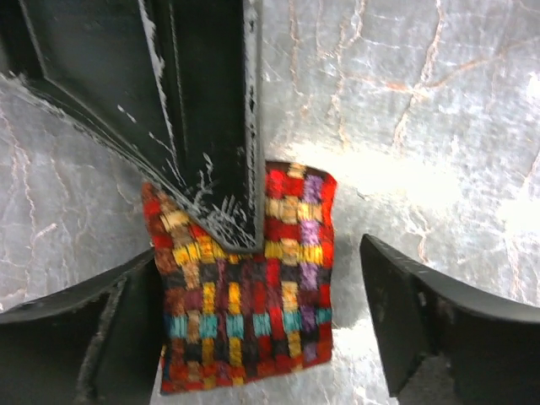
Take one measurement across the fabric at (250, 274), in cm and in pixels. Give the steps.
Real size ≈ 5.6 cm
Opposite edges: (164, 283), (332, 266)
Size in pixels = √((332 − 164)² + (283 − 266)²) = 169 px
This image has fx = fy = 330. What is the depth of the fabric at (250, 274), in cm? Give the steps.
Distance = focal length × real size / size in pixels = 330 × 5.6 / 169 = 10.9 cm
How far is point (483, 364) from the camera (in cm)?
6.3
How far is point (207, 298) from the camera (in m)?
0.107
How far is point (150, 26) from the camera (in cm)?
7.1
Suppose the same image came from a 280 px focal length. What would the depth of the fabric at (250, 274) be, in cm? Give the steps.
Distance = focal length × real size / size in pixels = 280 × 5.6 / 169 = 9.3 cm
